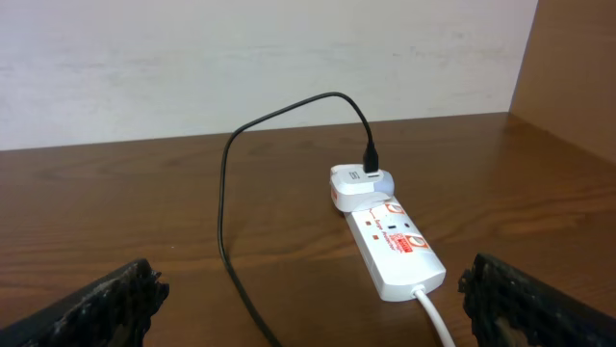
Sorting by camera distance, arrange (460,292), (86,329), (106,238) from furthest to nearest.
(106,238)
(460,292)
(86,329)

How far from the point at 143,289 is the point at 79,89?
577mm

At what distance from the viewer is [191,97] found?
55.9cm

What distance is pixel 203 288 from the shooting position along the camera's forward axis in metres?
0.290

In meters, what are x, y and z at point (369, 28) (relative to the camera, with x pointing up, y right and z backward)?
(0.255, 0.114, -0.553)

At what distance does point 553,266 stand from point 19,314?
0.498m

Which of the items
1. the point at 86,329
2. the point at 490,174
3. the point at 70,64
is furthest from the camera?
the point at 70,64

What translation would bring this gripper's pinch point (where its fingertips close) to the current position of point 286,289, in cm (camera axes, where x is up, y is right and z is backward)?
(-7.3, -1.7, -19.2)

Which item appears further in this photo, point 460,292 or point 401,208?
point 401,208

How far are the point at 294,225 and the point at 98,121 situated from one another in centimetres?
42.9

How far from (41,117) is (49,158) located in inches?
2.91

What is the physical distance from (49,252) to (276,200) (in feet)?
0.844

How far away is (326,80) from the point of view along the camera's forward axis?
586 millimetres

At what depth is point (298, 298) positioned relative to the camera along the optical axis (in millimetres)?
278

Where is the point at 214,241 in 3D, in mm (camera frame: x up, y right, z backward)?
(-76, -100, -343)

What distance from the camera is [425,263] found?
0.924ft

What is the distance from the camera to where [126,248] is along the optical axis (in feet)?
1.109

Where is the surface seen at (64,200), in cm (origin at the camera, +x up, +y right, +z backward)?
(-3.9, -32.6, -41.8)

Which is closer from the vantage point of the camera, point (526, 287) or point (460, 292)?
point (526, 287)

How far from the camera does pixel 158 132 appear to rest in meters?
0.580

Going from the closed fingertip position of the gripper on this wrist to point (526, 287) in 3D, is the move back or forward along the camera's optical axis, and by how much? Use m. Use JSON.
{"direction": "back", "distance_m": 0.024}

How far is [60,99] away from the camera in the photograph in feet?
1.719

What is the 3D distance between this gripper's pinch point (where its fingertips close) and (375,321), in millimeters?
194

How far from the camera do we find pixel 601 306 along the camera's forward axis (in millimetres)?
264

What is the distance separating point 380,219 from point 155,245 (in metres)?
0.247

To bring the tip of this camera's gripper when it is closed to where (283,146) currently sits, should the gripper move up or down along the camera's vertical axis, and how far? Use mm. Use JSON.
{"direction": "up", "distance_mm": 80}
